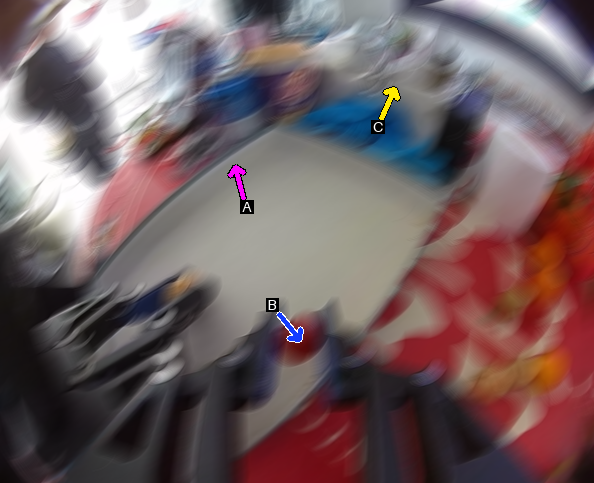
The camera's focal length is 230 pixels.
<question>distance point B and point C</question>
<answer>Around 239mm.</answer>
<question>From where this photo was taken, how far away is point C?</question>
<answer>I'd say 173mm.</answer>
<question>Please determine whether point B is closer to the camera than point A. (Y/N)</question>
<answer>Y.</answer>
